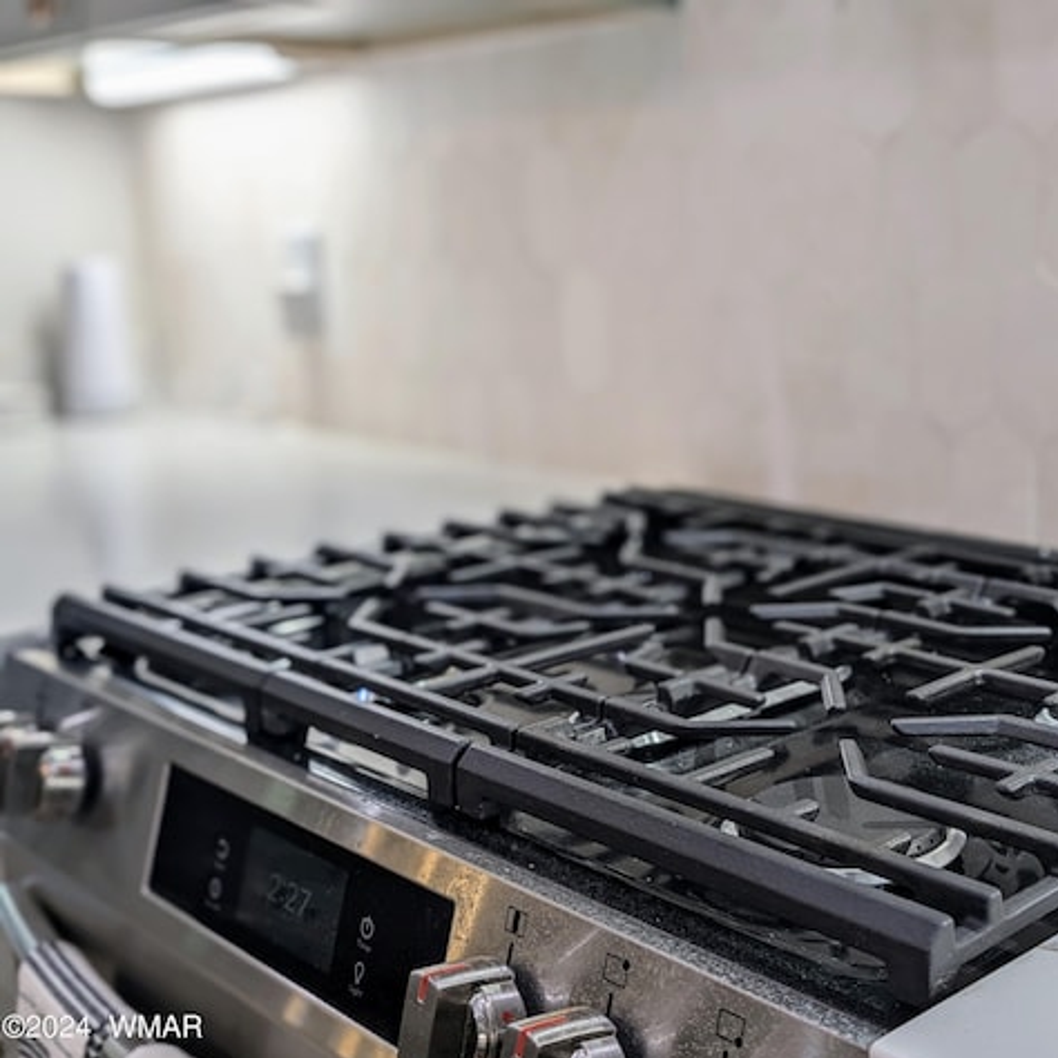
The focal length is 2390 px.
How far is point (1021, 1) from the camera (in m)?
2.002
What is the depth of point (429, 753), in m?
1.527
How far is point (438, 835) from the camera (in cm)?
150.1
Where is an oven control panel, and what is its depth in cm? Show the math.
Position in the image: (297, 900)
Edges: (161, 820), (425, 965)
Size in the image = √((425 - 161)² + (965 - 820)²) = 301 px
Actual size ≈ 19.7 cm
Distance from the camera = focal length · actual size / size in the image = 2390 · 19.7 / 301 = 156.4 cm
